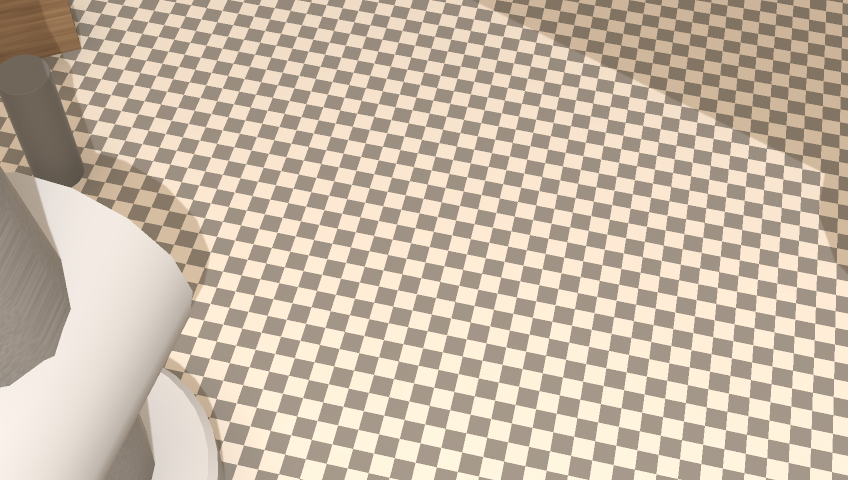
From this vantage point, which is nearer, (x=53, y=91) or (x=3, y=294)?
(x=3, y=294)

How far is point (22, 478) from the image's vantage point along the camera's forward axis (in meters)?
0.394

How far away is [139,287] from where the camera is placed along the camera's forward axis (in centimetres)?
44.1

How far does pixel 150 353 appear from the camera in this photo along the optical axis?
1.476 ft

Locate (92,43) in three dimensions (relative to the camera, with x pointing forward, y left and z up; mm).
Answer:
(737, 212, 126)

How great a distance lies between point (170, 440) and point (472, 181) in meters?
0.240

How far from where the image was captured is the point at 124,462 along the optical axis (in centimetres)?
48.8

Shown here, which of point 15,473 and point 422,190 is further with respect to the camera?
point 422,190

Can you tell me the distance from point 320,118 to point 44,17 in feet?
0.604

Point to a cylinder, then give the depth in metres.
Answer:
[40, 120], 0.620 metres

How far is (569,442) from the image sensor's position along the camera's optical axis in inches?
23.10

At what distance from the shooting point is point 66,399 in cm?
41.1

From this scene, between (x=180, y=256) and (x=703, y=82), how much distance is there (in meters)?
0.343

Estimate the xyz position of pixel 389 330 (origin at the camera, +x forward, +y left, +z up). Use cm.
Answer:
(62.2, 1.9, -4.9)

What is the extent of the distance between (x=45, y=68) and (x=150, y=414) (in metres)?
0.197

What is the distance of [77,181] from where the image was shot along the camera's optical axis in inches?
26.46

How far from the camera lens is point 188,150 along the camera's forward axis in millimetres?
689

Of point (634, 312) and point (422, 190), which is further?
point (422, 190)
